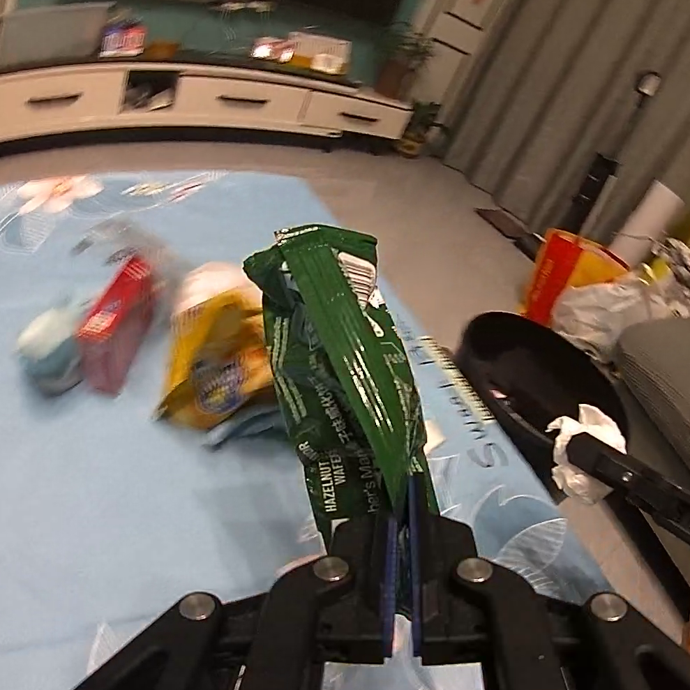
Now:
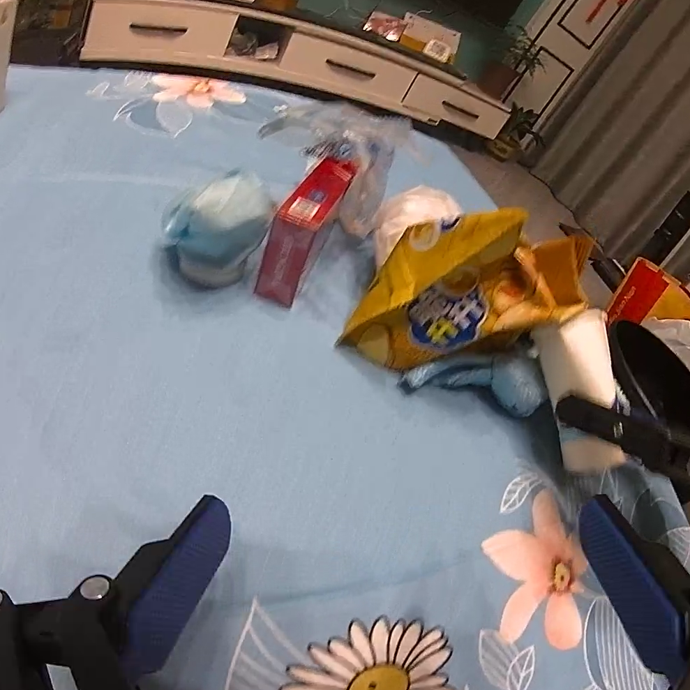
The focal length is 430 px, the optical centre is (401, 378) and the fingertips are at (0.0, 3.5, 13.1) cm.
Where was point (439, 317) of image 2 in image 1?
[212, 386]
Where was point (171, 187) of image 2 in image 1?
[32, 307]
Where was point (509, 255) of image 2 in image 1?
[245, 326]
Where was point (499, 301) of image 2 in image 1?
[251, 365]
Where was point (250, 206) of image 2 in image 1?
[61, 333]
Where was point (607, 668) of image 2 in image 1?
[438, 675]
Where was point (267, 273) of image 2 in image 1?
[92, 374]
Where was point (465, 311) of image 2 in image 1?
[230, 377]
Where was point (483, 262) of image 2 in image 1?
[225, 337]
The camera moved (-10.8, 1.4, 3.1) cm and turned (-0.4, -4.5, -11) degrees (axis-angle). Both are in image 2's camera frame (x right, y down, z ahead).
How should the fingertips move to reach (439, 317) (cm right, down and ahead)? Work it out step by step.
Same point in image 1: (212, 386)
Lens distortion: too large to triangulate
Depth by eye ≈ 20.9 cm
Right of the camera = (x - centre x) * depth / focal length = (439 - 401) * 20.9 / 430 = 1.8 cm
Down from the camera = (y - centre y) * depth / focal length = (317 - 378) * 20.9 / 430 = -3.0 cm
From the fingertips = (right, down, depth) - fingertips = (1.8, -3.0, 20.9) - (0.0, 3.5, 13.1) = (1.8, -6.5, 7.8) cm
Between the fingers? no
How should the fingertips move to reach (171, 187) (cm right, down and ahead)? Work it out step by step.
Same point in image 1: (32, 307)
Lens distortion: too large to triangulate
Depth by eye ≈ 23.9 cm
Right of the camera ≈ -15.6 cm
Down from the camera ≈ -12.9 cm
From the fingertips = (right, down, depth) - fingertips = (-15.6, -12.9, 23.9) - (0.0, 3.5, 13.1) = (-15.6, -16.4, 10.8) cm
Between the fingers? no
